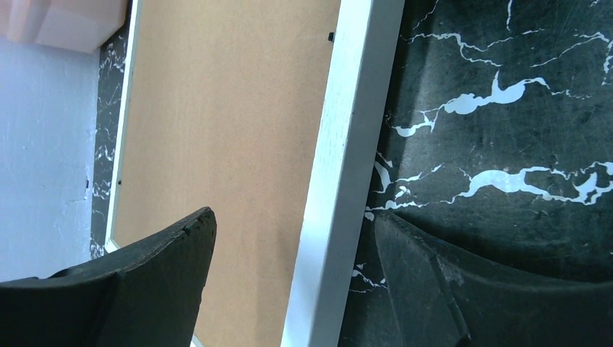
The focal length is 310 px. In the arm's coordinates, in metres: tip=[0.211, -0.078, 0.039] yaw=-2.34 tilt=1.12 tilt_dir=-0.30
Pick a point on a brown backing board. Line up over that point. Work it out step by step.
Brown backing board: pixel (233, 57)
Spot straight below the gripper: (335, 211)
Error right in the picture ≈ -0.077 m
Error up in the picture ≈ 0.105 m
Picture right, in the arm's axes = (cos(yaw), sin(yaw)) = (cos(-2.34), sin(-2.34)) = (-0.696, -0.718)
Picture up, in the arm's axes = (-sin(yaw), cos(yaw)) = (0.718, -0.696)
Move = error right × picture right + error up × picture up = -0.077 × (-0.696, -0.718) + 0.105 × (0.718, -0.696) = (0.129, -0.018) m
Target = tip + move = (0.211, -0.078) + (0.129, -0.018) = (0.340, -0.096) m
Distance to move = √(0.129² + (-0.018)²) = 0.130 m
Lined up already (within 0.02 m)? 0.130 ≥ 0.02, so no
